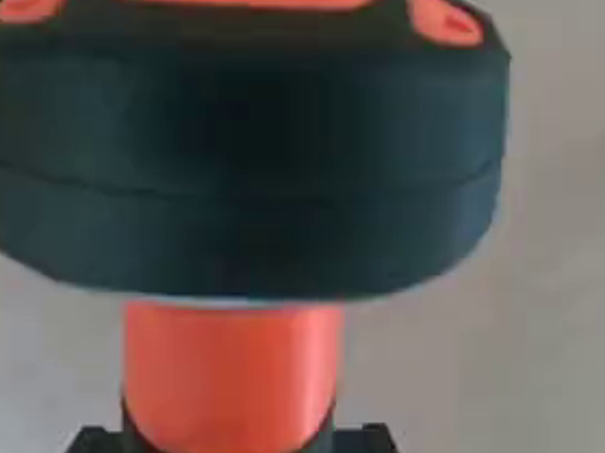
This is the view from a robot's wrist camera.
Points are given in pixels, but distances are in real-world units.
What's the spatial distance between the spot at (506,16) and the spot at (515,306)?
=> 11.5 cm
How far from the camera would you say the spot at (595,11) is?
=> 29.5 cm
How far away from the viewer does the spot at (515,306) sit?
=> 33.4 cm
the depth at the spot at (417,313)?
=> 32.3 cm
